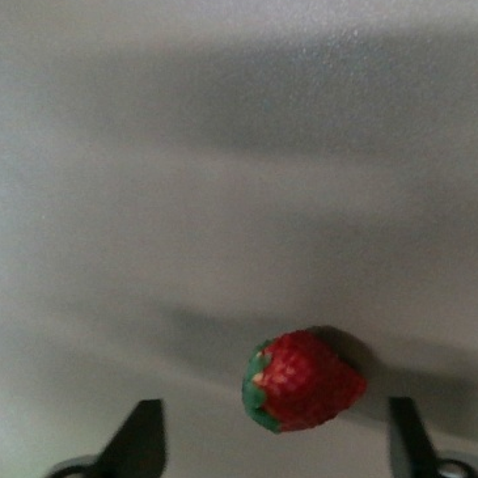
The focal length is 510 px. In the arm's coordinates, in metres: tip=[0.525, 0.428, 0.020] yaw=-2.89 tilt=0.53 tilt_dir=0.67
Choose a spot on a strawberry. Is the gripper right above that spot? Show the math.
Strawberry: pixel (299, 380)
Where the gripper would land: (276, 418)
Offset right in the picture: about 0.012 m
Offset up in the picture: about 0.023 m
Picture right, in the arm's axes = (cos(yaw), sin(yaw)) = (cos(-2.89), sin(-2.89)) = (-0.969, -0.249)
Picture up, in the arm's axes = (-sin(yaw), cos(yaw)) = (0.249, -0.969)
Move = offset right * picture right + offset up * picture up = 0.012 * (-0.969, -0.249) + 0.023 * (0.249, -0.969) = (-0.006, -0.025) m
Target = tip + move = (0.525, 0.428) + (-0.006, -0.025) = (0.519, 0.403) m
Distance to move = sqrt((-0.006)^2 + (-0.025)^2) = 0.026 m
Lined up (within 0.02 m)? 0.026 >= 0.02, so no
